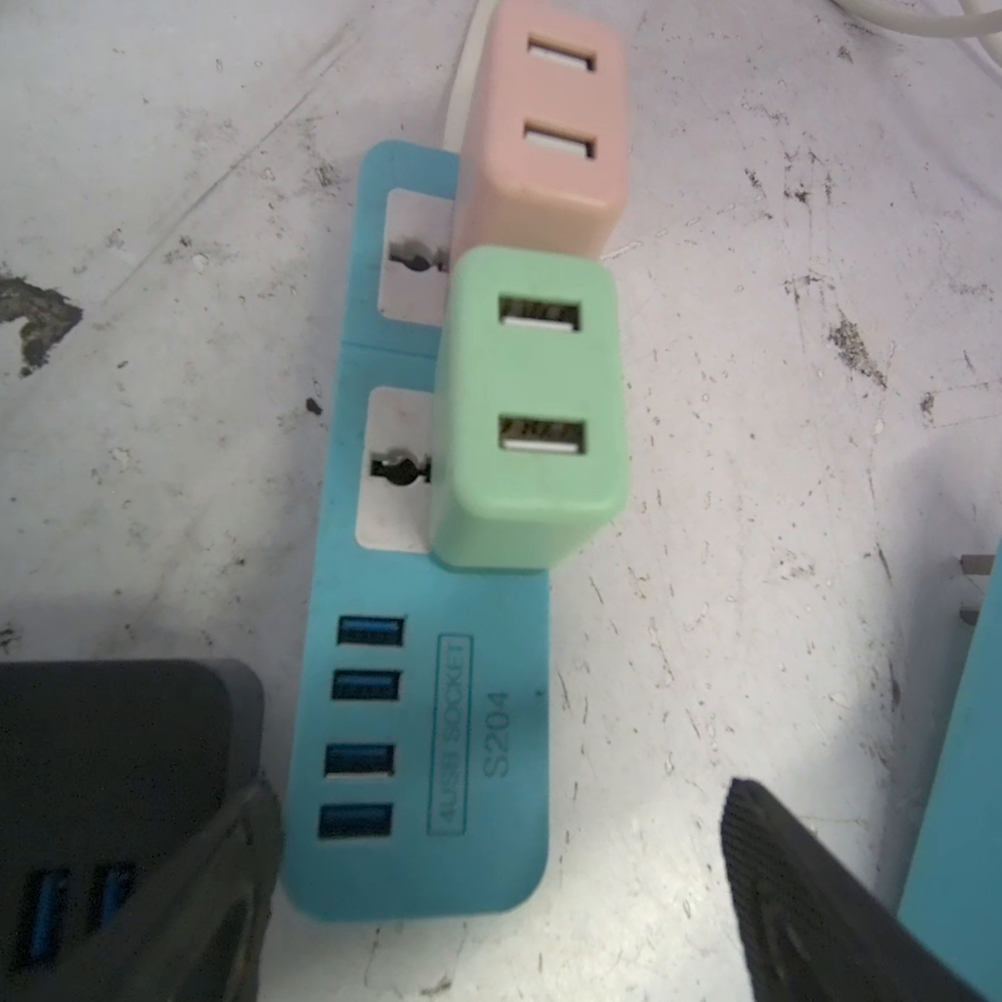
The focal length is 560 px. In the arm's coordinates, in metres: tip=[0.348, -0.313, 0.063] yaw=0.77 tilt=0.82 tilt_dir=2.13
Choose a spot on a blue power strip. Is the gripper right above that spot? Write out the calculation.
Blue power strip: at (415, 812)
Where the gripper would land: (489, 805)
Error right in the image ≈ -0.014 m
Error up in the image ≈ 0.000 m
Image right, in the arm's axes = (cos(yaw), sin(yaw)) = (cos(0.77), sin(0.77)) = (0.718, 0.696)
Image up, in the arm's axes = (-sin(yaw), cos(yaw)) = (-0.696, 0.718)
Move = error right · image right + error up · image up = -0.014 · (0.718, 0.696) + 0.000 · (-0.696, 0.718) = (-0.010, -0.010) m
Target = tip + move = (0.348, -0.313) + (-0.010, -0.010) = (0.338, -0.323) m
Distance to move = √((-0.010)² + (-0.010)²) = 0.014 m
Lined up (within 0.02 m)? 0.014 < 0.02, so yes
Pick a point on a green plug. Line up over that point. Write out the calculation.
Green plug: at (532, 453)
Where the gripper would land: (489, 805)
Error right in the image ≈ -0.004 m
Error up in the image ≈ 0.047 m
Image right, in the arm's axes = (cos(yaw), sin(yaw)) = (cos(0.77), sin(0.77)) = (0.718, 0.696)
Image up, in the arm's axes = (-sin(yaw), cos(yaw)) = (-0.696, 0.718)
Move = error right · image right + error up · image up = -0.004 · (0.718, 0.696) + 0.047 · (-0.696, 0.718) = (-0.036, 0.031) m
Target = tip + move = (0.348, -0.313) + (-0.036, 0.031) = (0.312, -0.282) m
Distance to move = √((-0.036)² + 0.031²) = 0.048 m
Lined up before moving (within 0.02 m)? 0.048 ≥ 0.02, so no
